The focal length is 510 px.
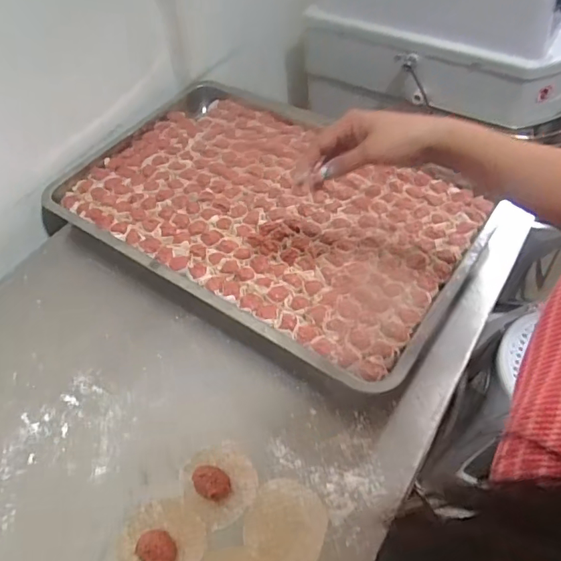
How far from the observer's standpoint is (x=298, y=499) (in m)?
0.528

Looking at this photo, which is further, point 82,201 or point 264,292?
point 82,201

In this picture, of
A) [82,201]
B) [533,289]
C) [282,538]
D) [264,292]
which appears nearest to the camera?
[282,538]

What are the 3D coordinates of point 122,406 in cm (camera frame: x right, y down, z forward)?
(-18.7, 15.0, 60.5)

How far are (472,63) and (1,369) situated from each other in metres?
0.883

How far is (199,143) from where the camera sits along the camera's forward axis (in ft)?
2.806

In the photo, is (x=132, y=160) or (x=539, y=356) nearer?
(x=539, y=356)

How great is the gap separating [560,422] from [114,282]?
1.983 ft

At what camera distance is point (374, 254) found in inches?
26.93

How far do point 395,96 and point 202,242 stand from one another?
1.794ft

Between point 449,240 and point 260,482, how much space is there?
39.4 centimetres

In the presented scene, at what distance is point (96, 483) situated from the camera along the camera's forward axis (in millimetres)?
544

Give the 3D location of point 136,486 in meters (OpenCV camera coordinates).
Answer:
(-0.152, 0.218, 0.541)

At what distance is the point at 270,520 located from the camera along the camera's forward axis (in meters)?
0.515

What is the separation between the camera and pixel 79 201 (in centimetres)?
77.5

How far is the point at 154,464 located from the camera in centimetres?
55.5

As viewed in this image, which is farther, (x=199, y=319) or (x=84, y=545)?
(x=199, y=319)

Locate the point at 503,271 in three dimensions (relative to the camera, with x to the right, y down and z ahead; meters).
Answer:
(0.310, -0.013, 0.719)

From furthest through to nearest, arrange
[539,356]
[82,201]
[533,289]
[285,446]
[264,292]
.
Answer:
[533,289] → [82,201] → [264,292] → [285,446] → [539,356]

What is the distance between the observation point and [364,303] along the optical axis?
0.636 meters

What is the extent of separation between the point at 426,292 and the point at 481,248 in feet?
0.317

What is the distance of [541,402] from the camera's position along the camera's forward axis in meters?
0.272

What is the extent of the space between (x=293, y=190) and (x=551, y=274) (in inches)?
28.39
